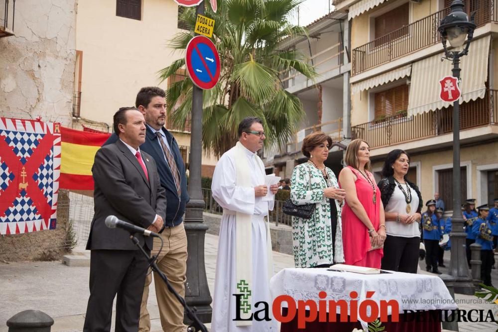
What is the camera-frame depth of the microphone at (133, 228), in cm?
368.5
